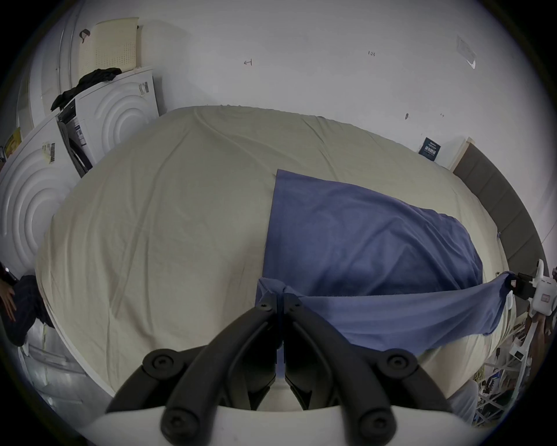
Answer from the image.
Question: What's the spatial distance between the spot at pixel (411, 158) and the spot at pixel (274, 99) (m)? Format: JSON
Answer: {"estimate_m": 0.81}

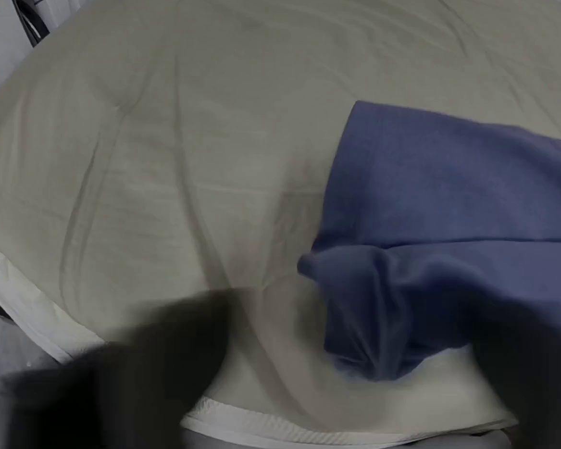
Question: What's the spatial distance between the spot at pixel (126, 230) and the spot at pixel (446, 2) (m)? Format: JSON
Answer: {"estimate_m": 0.51}

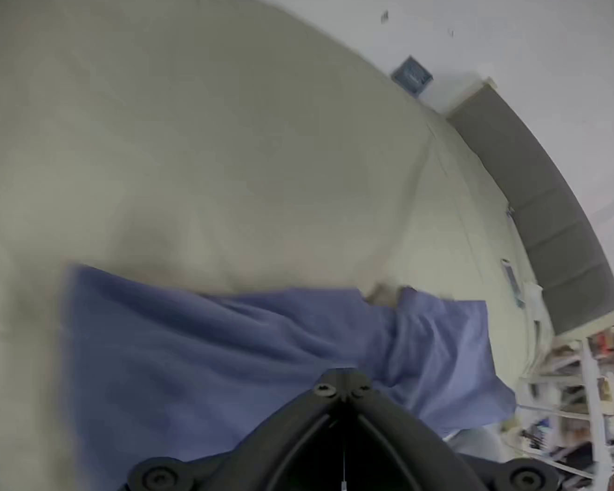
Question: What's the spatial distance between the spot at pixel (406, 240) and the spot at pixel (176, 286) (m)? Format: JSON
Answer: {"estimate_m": 0.31}

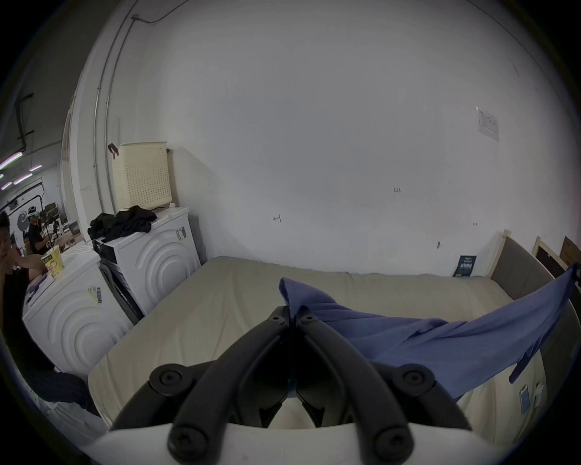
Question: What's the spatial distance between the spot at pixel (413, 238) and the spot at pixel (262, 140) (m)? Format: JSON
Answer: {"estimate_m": 1.00}

